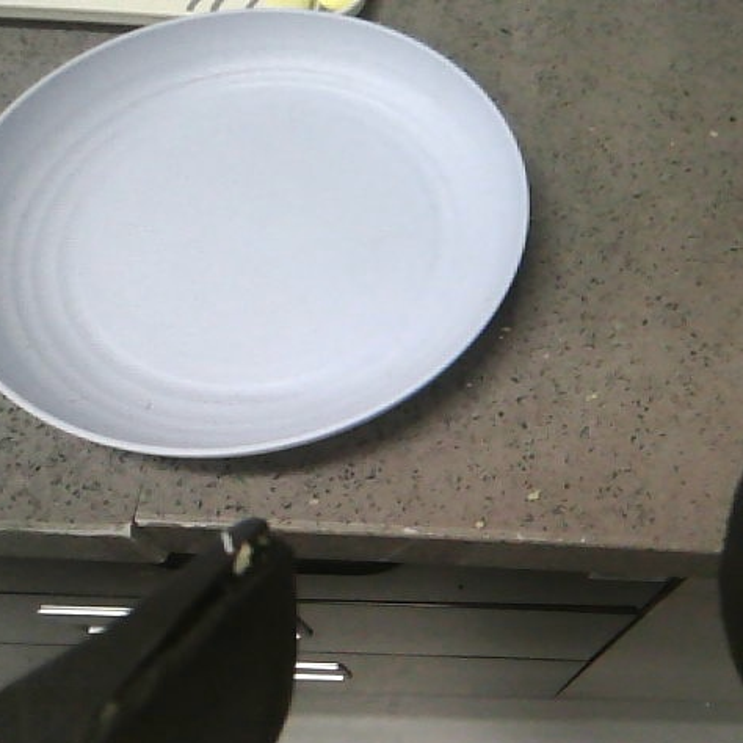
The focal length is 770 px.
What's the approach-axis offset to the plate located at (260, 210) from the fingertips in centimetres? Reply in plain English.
24.1cm from the fingertips.
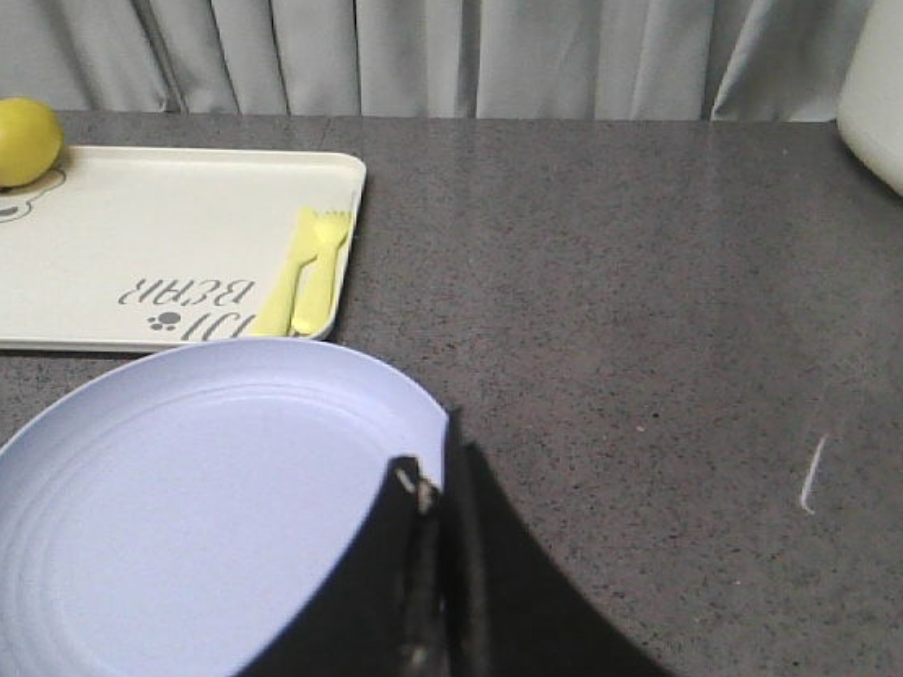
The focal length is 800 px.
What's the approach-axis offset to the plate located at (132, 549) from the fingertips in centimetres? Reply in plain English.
20.6cm from the fingertips.
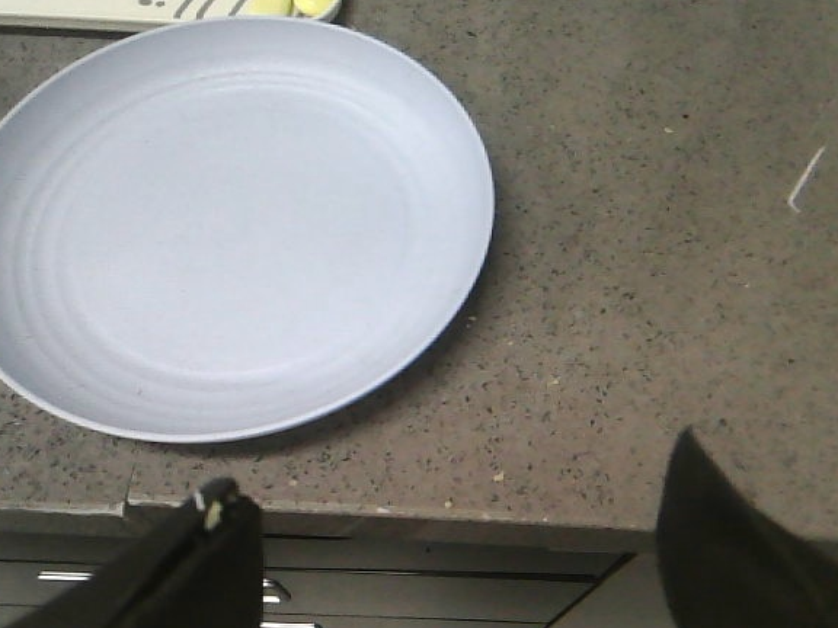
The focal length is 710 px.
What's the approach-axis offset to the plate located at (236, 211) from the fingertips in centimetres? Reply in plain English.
23.5cm from the fingertips.
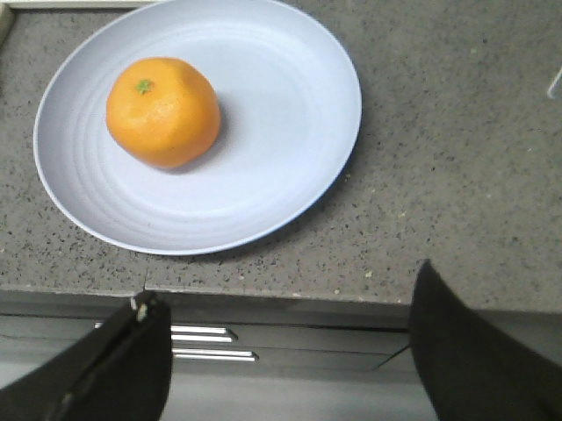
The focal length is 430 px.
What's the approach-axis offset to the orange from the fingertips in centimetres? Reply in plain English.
16.8cm from the fingertips.
